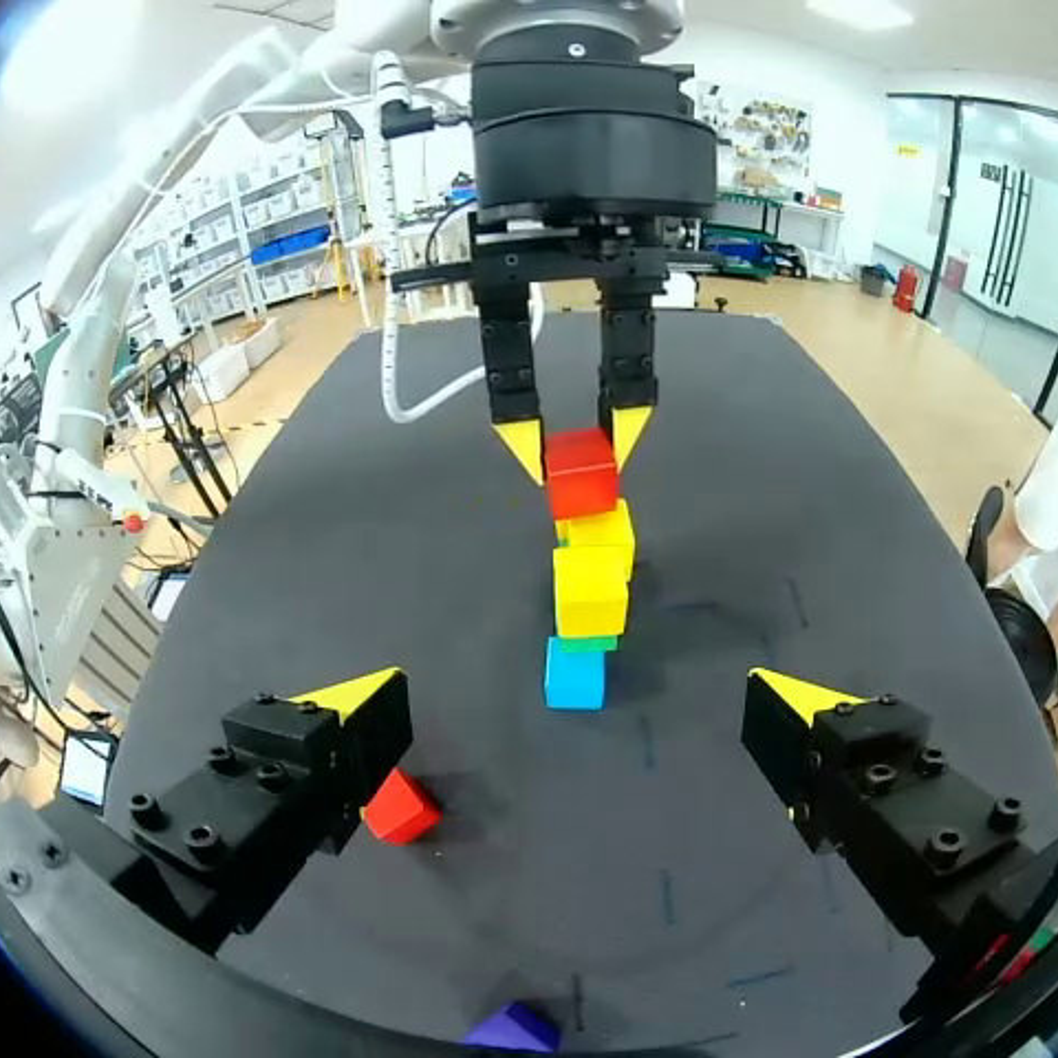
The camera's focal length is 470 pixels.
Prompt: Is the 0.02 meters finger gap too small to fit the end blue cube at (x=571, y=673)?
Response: Yes

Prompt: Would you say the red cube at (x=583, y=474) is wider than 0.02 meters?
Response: Yes

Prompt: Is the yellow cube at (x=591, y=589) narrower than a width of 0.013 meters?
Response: No

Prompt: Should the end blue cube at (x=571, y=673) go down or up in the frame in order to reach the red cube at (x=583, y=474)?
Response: Up

